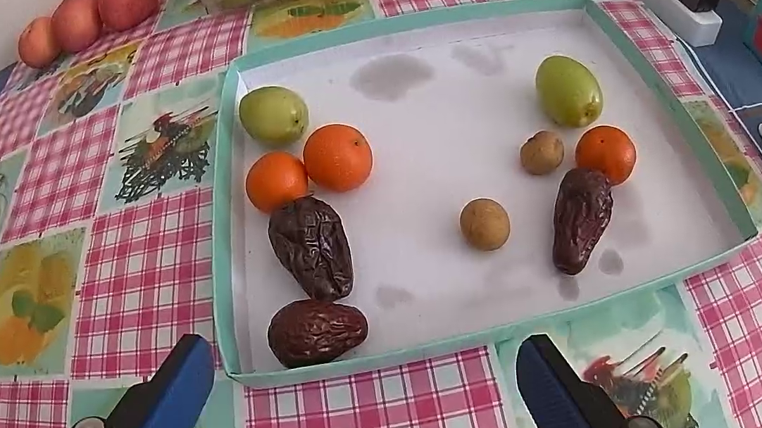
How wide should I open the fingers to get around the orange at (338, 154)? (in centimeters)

3.7 centimeters

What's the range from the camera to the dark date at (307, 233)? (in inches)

8.0 inches

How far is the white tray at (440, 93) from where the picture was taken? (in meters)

0.278 meters

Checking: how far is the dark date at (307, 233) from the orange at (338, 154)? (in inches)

1.9 inches

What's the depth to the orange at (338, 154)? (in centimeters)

22.4 centimeters

